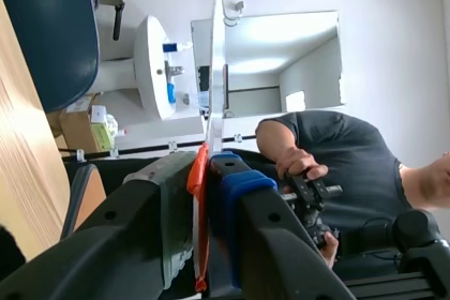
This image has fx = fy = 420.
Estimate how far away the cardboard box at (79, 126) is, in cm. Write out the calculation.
Actual size ≈ 20.1 cm
Edges: (62, 130), (105, 121)
Size in pixels = √((105 − 62)² + (130 − 121)²) = 44 px
Depth = focal length × actual size ÷ size in pixels = 420 × 20.1 ÷ 44 = 191.9 cm
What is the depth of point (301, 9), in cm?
252.0
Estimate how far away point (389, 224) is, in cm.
99.4
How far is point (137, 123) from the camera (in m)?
2.373
